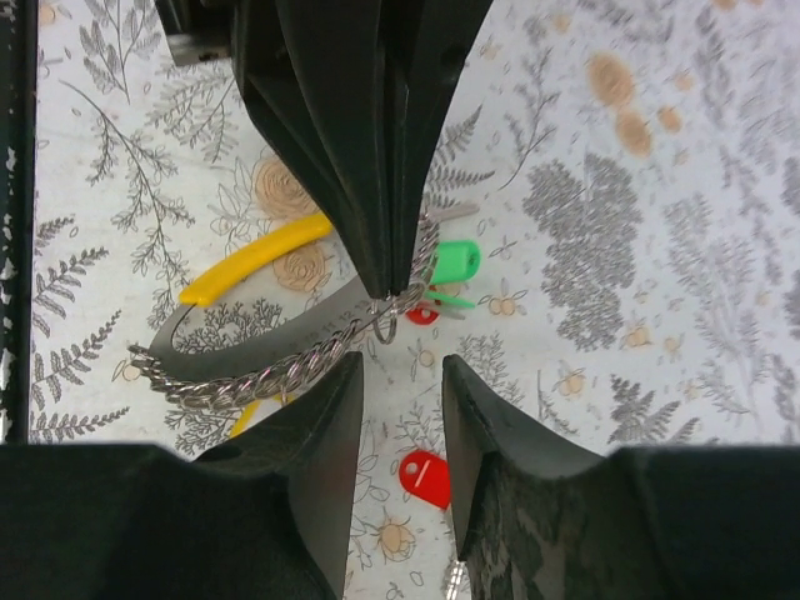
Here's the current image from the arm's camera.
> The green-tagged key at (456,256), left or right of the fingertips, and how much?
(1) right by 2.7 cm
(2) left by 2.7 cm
(1)
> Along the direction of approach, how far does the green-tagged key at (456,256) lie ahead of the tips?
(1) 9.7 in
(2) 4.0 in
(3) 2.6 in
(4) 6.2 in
(2)
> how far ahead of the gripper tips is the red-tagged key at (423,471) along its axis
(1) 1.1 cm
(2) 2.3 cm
(1)
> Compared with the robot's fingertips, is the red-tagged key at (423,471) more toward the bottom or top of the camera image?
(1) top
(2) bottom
(2)
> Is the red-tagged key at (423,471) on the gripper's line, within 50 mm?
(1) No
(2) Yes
(1)
